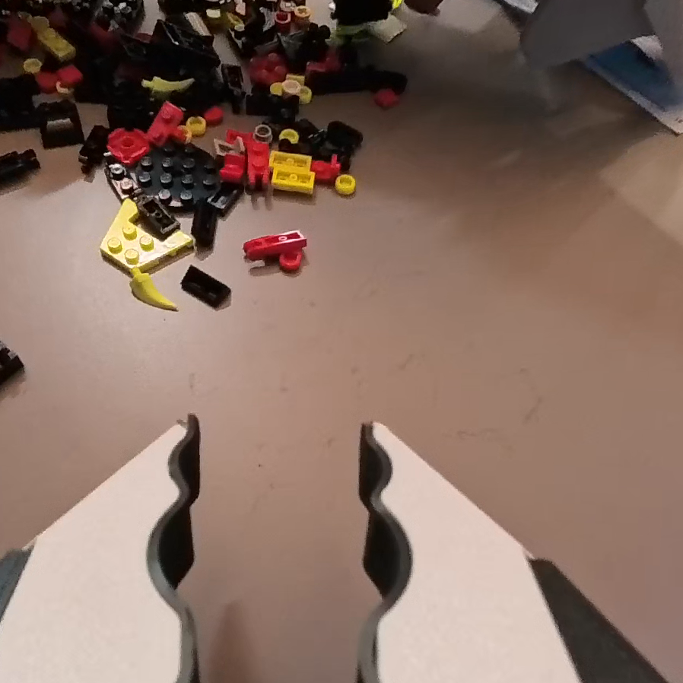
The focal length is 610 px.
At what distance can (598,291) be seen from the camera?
9.83 inches

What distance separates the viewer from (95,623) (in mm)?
71

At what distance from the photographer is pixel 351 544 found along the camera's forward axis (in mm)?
179

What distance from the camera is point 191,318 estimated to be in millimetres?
218

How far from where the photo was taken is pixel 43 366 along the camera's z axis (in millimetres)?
199

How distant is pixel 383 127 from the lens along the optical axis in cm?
28.4

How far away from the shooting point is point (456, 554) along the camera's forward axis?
0.294 ft

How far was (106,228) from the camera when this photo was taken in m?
0.235

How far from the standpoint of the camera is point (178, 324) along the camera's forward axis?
0.707 ft
